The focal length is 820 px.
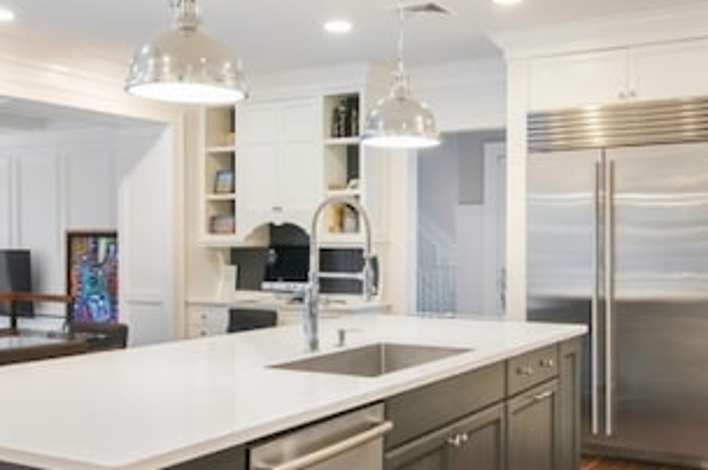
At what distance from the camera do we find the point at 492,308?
6.78m

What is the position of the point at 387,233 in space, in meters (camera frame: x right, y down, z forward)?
(0.25, -0.01, 5.87)

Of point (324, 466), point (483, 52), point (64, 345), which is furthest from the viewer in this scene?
point (483, 52)

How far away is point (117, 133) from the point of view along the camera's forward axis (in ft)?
23.2

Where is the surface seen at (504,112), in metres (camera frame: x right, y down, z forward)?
(1.05, -0.85, 5.66)

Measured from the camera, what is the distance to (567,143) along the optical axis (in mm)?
4846

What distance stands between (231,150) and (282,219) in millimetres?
751

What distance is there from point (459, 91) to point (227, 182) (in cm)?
202

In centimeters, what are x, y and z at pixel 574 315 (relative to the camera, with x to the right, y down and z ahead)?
(131, 48, 478)

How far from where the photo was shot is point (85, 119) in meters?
6.30

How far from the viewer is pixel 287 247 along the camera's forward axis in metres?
6.51

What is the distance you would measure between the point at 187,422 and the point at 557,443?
2.08 metres

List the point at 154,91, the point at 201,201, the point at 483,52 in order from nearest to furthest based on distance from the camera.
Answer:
the point at 154,91, the point at 483,52, the point at 201,201

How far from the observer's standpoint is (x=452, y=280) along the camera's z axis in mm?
6938

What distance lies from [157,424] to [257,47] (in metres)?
4.04

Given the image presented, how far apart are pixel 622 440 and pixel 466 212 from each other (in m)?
2.79

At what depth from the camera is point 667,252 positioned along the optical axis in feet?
14.8

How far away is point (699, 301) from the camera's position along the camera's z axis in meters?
4.43

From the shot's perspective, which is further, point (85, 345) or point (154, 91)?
point (85, 345)

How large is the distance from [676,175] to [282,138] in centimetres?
288

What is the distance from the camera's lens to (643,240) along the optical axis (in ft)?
15.0

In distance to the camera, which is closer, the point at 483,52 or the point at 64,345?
the point at 64,345
